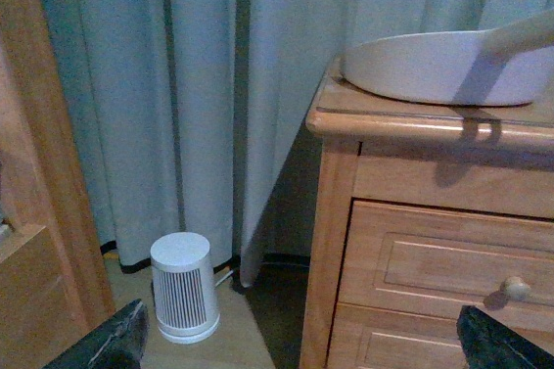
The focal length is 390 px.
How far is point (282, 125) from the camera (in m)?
0.74
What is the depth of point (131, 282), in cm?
89.3
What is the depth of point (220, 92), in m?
0.67
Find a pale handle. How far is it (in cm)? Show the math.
Location: (517, 290)
Opposite edges: (506, 279), (525, 298)
Size in pixels = √((525 − 506)² + (298 − 279)²) = 27 px
Actual size ≈ 2.9 cm
Distance = focal length × actual size ÷ size in pixels = 390 × 2.9 ÷ 27 = 41.9 cm
